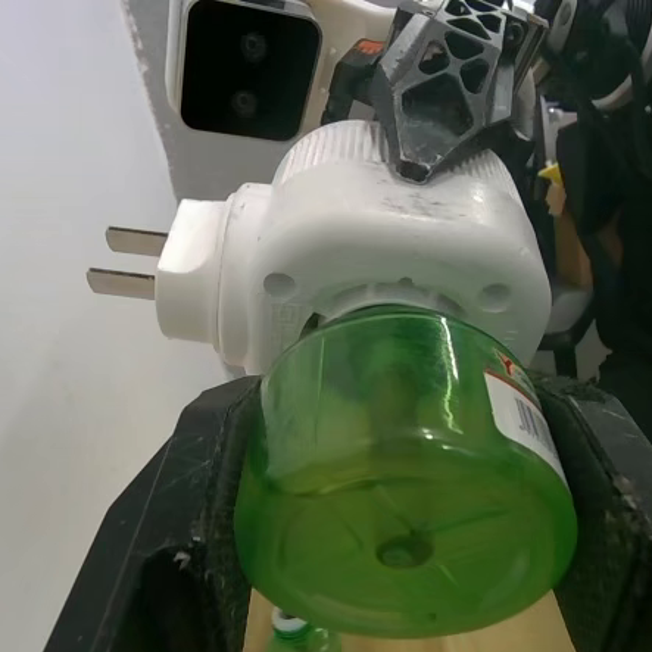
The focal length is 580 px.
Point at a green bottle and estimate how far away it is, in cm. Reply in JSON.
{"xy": [405, 511], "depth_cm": 7.1}
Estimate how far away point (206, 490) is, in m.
0.067
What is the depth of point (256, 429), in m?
0.080
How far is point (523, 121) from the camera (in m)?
0.128
